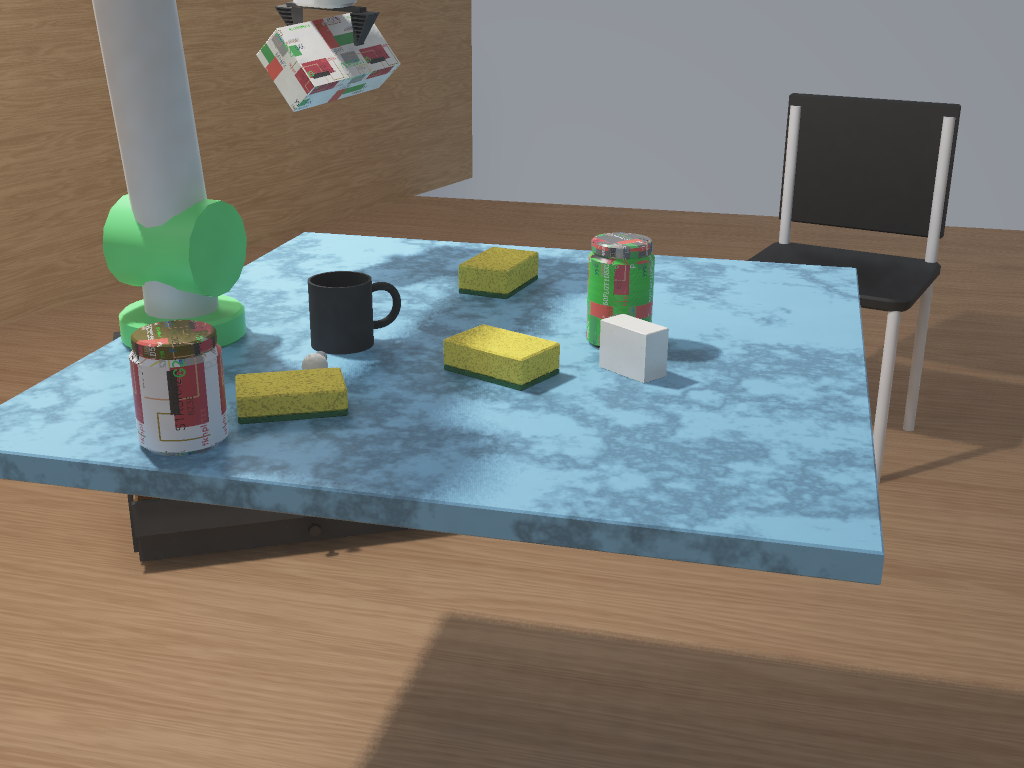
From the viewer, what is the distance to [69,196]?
4.14 meters

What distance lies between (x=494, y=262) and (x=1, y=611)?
4.374 feet

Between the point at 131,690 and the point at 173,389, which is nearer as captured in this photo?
the point at 173,389

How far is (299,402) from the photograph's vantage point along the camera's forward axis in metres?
1.18

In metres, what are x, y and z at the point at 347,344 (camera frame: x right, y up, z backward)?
(-0.188, 0.045, -1.369)

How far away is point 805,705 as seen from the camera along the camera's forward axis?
6.697 feet

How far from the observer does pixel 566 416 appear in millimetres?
1199

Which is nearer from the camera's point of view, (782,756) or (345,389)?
(345,389)

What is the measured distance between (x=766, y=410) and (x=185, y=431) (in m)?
0.57

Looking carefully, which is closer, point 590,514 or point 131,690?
point 590,514

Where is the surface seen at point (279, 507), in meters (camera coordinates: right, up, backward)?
(-0.205, -0.109, -1.058)

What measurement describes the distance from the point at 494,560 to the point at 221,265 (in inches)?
50.17

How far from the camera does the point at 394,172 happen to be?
5.81m

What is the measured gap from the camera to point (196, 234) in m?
1.33

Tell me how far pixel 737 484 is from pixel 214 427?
479mm

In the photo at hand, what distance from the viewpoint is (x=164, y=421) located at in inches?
42.69

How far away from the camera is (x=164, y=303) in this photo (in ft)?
4.50

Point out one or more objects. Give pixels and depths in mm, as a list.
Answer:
- sponge [502, 357]: 1266 mm
